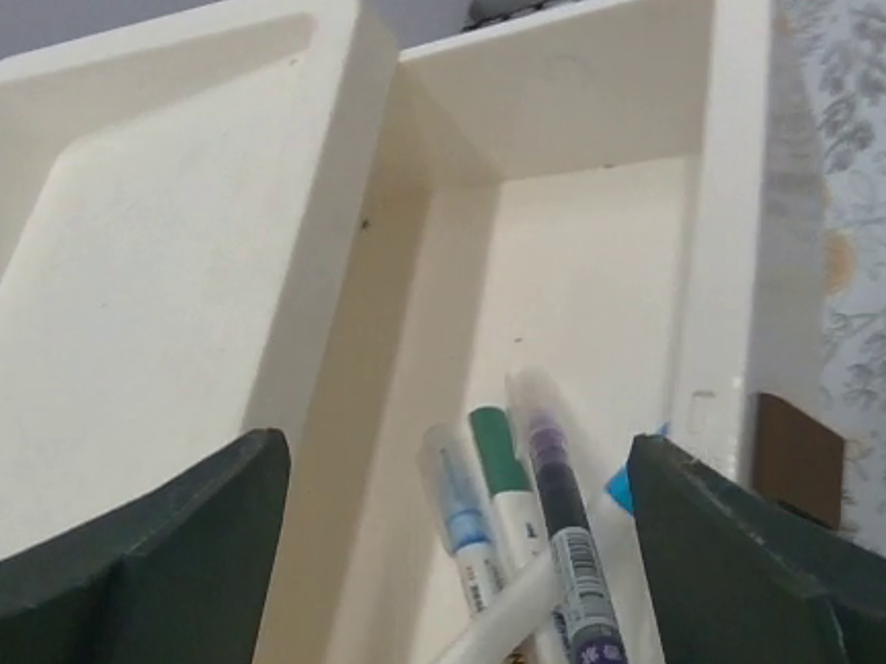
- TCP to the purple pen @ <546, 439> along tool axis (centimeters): 5
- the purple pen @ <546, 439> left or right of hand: right
